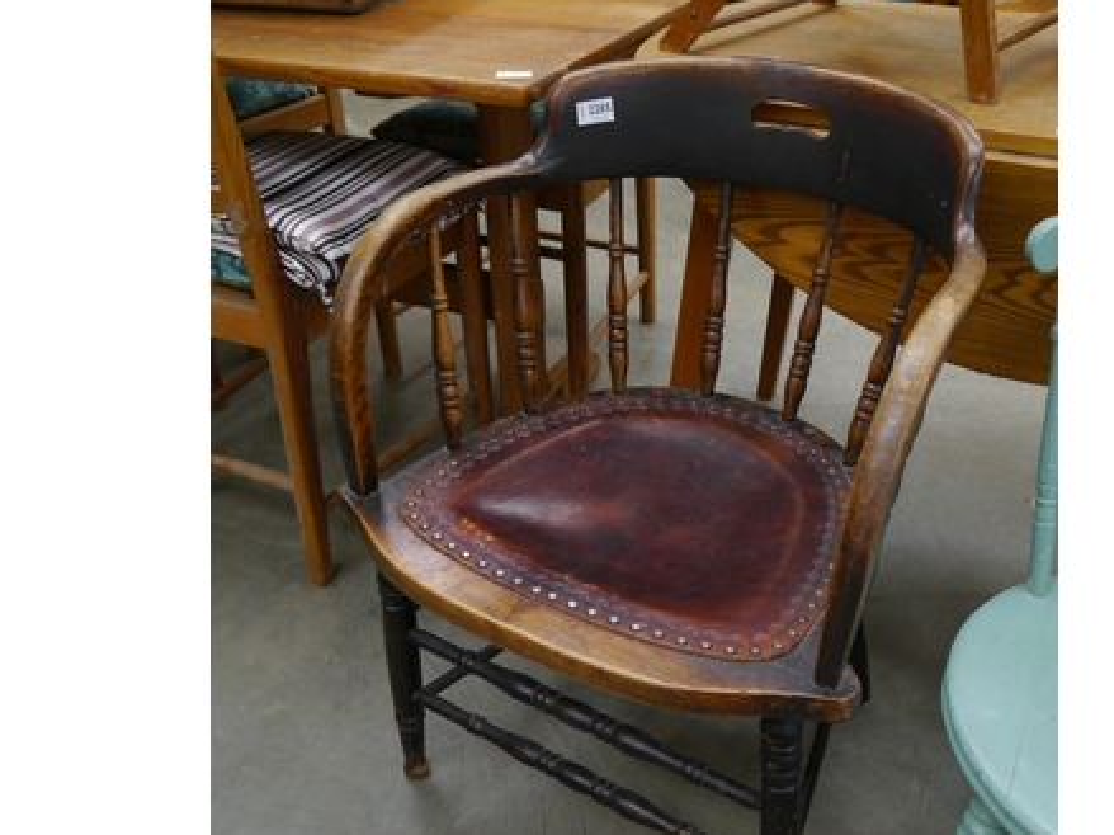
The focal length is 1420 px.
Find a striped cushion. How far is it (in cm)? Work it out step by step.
Pixel: (326, 196)
Endpoints: (211, 247), (437, 153)
Apparent size = √((437 − 211)² + (247 − 153)²) = 245 px
Actual size ≈ 34.1 cm
Distance = focal length × actual size ÷ apparent size = 1420 × 34.1 ÷ 245 = 197.6 cm
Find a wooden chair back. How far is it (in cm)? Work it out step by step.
Pixel: (737, 158)
Endpoints: (361, 244), (980, 260)
Apparent size = √((980 − 361)² + (260 − 244)²) = 619 px
Actual size ≈ 67.3 cm
Distance = focal length × actual size ÷ apparent size = 1420 × 67.3 ÷ 619 = 154.4 cm
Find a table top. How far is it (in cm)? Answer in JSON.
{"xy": [465, 34], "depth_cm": 192.2}
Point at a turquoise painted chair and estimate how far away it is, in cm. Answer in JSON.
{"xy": [998, 714], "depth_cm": 138.0}
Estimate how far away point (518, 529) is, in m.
1.481
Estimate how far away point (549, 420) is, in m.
1.660
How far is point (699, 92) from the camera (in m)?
1.595
